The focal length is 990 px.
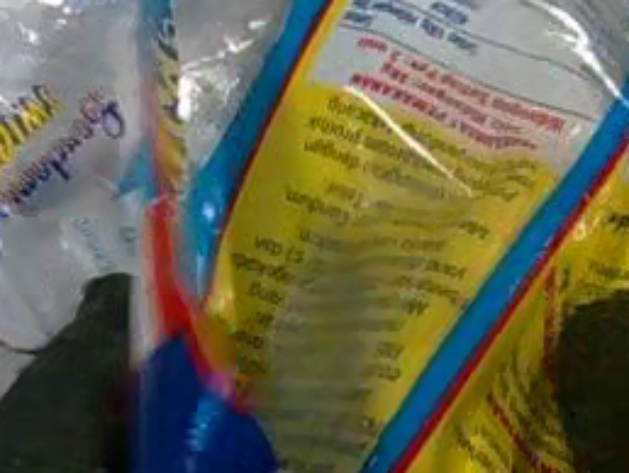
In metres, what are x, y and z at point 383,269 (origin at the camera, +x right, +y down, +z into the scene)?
(0.006, 0.003, 0.091)

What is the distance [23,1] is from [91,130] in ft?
0.080

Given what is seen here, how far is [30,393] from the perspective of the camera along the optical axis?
0.233 ft

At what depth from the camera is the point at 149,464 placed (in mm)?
71

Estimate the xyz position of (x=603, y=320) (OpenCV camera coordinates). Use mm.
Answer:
(27, 8, 91)

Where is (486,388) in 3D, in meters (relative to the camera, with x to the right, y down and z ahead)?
(0.015, 0.014, 0.088)

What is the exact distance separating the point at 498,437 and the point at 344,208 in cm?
2.6

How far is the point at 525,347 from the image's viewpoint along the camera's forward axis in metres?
0.092

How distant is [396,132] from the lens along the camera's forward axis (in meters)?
0.099

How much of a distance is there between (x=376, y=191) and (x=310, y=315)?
1.5cm

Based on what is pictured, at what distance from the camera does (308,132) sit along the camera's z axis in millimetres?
98

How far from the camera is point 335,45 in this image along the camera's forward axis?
0.103 metres

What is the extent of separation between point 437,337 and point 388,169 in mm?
19

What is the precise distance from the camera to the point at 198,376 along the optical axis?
7.5 cm

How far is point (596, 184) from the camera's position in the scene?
3.99 inches

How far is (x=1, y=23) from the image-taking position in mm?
113
